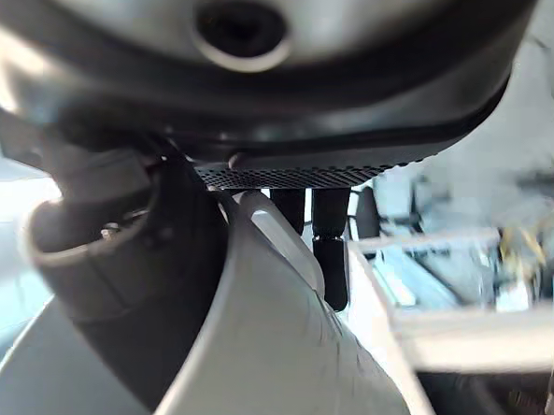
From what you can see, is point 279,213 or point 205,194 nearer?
point 205,194

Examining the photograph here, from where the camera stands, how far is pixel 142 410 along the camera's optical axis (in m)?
0.071

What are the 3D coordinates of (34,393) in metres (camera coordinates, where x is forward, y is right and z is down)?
(0.070, -0.062, 0.048)

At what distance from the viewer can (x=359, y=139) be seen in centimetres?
6.3

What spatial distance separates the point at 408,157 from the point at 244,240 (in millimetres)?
47

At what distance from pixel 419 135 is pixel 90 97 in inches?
2.53

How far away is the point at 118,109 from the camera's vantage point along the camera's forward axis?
4.9 centimetres

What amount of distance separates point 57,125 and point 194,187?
2.5 cm

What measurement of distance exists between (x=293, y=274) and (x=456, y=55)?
5.2 centimetres

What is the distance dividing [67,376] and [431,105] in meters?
0.108

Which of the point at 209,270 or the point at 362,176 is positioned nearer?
the point at 209,270

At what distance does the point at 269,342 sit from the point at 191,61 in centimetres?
5.1

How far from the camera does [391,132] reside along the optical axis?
6.2 centimetres

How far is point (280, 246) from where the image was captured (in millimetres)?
128

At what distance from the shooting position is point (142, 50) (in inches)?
1.73

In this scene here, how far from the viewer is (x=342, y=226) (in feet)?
0.498

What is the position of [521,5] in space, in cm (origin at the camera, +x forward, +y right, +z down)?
(4.4, 3.8, -3.1)

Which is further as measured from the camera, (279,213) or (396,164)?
(279,213)

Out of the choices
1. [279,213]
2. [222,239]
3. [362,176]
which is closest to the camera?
[222,239]

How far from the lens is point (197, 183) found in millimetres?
63

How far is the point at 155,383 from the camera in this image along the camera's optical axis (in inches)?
1.99

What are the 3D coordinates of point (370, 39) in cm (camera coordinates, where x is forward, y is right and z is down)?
(4.5, 1.4, -2.6)

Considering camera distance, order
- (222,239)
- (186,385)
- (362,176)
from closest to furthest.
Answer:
(186,385)
(222,239)
(362,176)
